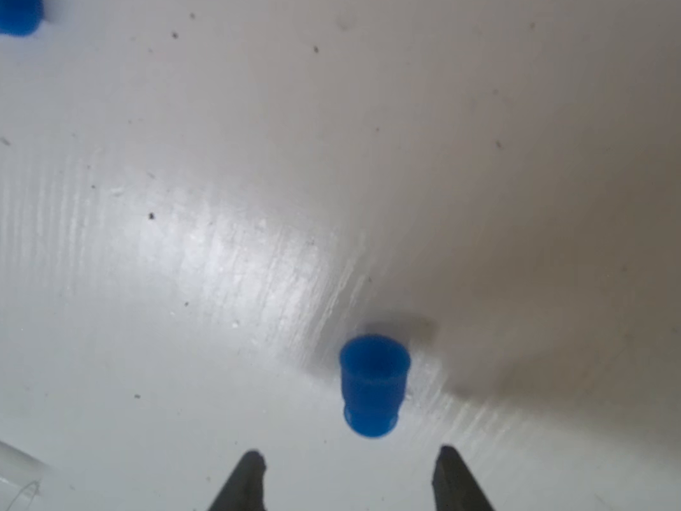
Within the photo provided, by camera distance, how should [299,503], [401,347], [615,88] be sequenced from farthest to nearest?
[299,503]
[401,347]
[615,88]

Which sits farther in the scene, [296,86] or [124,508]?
[124,508]

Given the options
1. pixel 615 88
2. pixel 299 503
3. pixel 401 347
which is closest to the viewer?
pixel 615 88

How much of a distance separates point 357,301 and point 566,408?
0.06 meters

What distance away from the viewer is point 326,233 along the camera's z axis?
0.10m

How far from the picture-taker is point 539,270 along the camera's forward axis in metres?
0.10

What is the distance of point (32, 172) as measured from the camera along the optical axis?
0.352 ft

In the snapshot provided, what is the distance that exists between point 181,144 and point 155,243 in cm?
2.6

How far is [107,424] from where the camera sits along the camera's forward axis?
135 mm

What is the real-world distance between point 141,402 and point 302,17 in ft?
0.36

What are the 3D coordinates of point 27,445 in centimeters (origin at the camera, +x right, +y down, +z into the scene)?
(-10.3, 5.8, 14.4)

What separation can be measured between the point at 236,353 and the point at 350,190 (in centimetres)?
5.4

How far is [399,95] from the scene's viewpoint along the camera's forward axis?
0.09 metres

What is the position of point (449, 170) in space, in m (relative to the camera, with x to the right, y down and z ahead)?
(0.024, -0.018, 0.094)

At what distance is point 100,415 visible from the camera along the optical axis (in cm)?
13.4

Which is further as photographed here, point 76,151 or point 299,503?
point 299,503

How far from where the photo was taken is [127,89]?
96mm

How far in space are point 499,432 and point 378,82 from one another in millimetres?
91

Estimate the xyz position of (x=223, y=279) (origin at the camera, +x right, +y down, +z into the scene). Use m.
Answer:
(-0.030, 0.005, 0.112)

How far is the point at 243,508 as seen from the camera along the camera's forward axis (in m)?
0.08

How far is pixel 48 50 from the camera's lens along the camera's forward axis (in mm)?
95
